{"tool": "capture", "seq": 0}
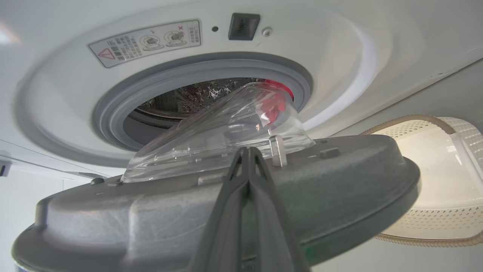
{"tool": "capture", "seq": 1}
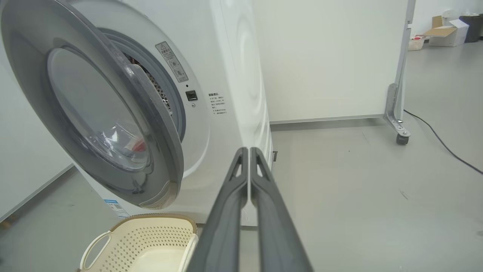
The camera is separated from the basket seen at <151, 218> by 56.4cm.
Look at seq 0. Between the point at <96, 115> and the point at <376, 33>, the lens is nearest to the point at <376, 33>.
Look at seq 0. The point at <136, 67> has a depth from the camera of 15.2cm.
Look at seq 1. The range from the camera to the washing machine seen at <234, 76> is 36.2cm.
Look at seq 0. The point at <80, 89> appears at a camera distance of 15.8cm.
